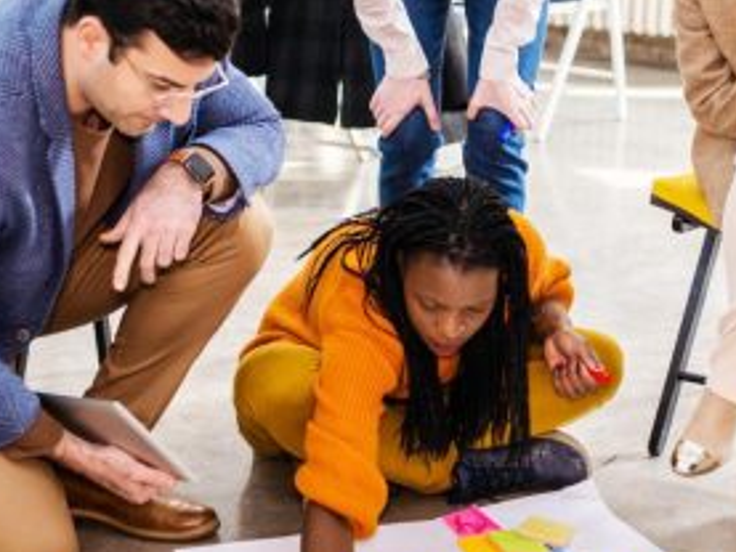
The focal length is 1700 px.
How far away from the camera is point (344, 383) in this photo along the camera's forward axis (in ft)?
7.52

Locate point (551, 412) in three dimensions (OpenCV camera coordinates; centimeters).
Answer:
(28, 21, 261)

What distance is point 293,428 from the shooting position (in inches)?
103

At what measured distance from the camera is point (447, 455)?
8.38 feet

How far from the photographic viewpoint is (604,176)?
471 cm

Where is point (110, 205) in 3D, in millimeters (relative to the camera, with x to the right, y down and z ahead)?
(-389, -107, 2609)

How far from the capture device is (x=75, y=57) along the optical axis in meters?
2.22

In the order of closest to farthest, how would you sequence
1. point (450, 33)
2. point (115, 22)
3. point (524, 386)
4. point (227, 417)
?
1. point (115, 22)
2. point (524, 386)
3. point (227, 417)
4. point (450, 33)

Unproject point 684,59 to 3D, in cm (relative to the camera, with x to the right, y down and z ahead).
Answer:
(51, -35, 270)

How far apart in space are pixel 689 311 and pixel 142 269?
0.90 meters

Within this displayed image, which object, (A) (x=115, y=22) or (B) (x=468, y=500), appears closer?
(A) (x=115, y=22)

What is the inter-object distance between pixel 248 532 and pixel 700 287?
844 mm

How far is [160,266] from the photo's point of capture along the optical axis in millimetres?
2563

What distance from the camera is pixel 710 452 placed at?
2.69 meters

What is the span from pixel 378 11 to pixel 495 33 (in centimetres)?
21

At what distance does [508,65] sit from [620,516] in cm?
88

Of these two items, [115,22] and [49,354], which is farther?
[49,354]

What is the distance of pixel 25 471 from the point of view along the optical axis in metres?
2.35

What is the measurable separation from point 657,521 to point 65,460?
34.9 inches

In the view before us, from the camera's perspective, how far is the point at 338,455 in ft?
7.22

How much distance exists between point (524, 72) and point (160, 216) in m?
0.93

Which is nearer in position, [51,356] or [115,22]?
[115,22]

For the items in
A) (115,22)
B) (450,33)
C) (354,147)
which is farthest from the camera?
(354,147)
